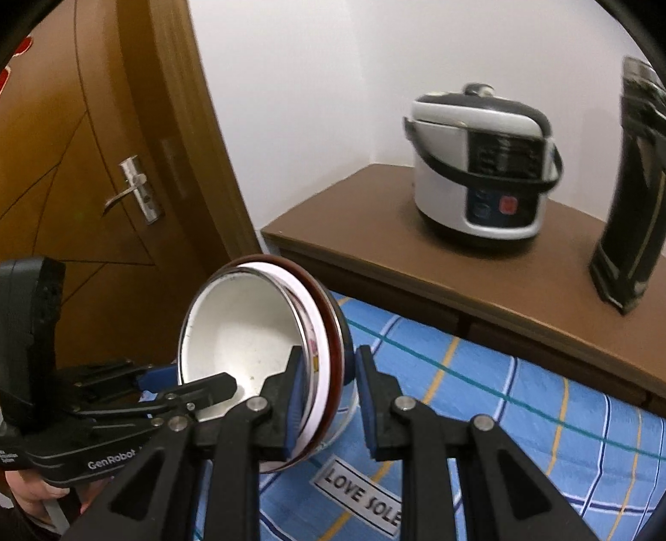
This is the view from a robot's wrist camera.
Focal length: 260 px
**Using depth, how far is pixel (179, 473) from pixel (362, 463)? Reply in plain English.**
About 203 mm apart.

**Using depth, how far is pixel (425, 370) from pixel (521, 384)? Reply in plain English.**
About 117 mm apart.

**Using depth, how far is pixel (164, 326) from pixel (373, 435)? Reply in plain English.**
About 655 mm apart.

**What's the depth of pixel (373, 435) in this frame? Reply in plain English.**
It's about 67 mm away.

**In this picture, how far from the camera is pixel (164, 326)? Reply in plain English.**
About 548 mm.

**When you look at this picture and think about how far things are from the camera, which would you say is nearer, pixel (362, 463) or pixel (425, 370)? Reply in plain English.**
Pixel (362, 463) is closer.

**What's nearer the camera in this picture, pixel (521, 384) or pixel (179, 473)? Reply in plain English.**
Pixel (179, 473) is the nearer one.

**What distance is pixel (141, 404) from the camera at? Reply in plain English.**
It's roughly 93 mm from the lens.

